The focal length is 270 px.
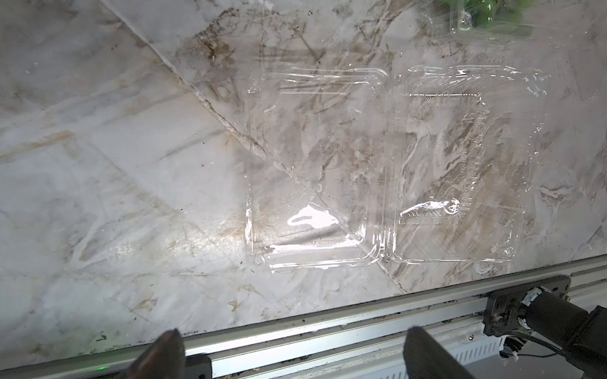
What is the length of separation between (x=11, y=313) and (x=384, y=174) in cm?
34.7

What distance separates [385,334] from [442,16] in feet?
1.18

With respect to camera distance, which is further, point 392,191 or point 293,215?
point 392,191

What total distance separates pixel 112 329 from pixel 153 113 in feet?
0.59

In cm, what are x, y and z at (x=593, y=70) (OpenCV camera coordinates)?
(41.4, -16.0, 40.0)

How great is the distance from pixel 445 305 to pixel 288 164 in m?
0.31

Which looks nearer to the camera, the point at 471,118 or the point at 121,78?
the point at 121,78

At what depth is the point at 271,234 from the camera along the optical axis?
0.883ft

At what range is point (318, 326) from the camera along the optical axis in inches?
12.43

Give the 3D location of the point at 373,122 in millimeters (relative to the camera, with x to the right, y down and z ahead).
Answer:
(73, -65, 284)

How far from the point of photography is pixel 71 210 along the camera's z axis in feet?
0.67

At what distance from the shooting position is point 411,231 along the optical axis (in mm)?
339

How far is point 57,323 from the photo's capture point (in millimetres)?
217

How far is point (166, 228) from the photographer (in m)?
0.23

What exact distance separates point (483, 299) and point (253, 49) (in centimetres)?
45.8

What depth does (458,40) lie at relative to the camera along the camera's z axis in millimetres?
302

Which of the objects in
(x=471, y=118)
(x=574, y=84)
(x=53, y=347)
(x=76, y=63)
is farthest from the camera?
(x=574, y=84)

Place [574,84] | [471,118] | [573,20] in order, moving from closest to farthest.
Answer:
[471,118]
[573,20]
[574,84]

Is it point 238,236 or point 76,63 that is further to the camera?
point 238,236

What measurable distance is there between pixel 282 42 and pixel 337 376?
1.185 feet

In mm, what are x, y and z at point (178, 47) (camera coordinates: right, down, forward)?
(-96, -102, 206)

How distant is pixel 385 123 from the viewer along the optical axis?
0.29 m

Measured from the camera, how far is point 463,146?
0.34 m
